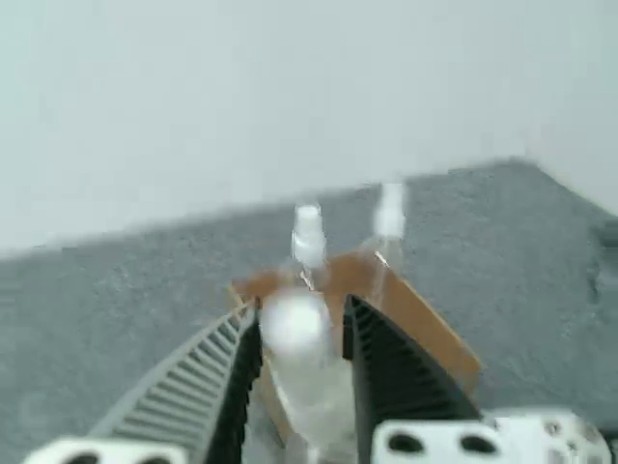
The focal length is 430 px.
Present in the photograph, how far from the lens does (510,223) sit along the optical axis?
548mm

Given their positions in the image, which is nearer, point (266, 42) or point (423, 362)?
point (423, 362)

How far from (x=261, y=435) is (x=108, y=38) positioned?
35.9cm

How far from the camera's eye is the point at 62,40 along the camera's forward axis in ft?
1.219

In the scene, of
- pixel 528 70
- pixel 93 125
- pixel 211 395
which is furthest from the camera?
pixel 528 70

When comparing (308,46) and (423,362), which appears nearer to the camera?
(423,362)

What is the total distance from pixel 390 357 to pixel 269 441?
0.913 ft

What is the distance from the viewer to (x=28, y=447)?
325 mm

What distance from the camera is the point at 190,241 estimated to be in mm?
506

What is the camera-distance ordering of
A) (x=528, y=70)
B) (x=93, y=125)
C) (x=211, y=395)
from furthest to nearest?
(x=528, y=70)
(x=93, y=125)
(x=211, y=395)

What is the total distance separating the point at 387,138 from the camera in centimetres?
57.3

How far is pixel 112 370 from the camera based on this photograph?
37.8 cm

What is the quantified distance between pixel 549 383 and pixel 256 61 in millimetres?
410

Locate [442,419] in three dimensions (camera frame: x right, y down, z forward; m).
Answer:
(0.023, 0.032, 0.075)

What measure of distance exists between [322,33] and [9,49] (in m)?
0.285

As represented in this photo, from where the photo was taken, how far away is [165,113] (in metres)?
0.446

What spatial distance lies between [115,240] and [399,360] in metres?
0.471

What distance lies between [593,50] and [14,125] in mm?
718

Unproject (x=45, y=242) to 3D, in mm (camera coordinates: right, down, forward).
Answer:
(-290, 8, 484)

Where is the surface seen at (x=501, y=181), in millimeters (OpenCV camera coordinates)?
(275, -76, 620)

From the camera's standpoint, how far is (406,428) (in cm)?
7.1

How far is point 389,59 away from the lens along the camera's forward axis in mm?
503

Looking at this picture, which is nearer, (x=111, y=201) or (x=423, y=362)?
(x=423, y=362)
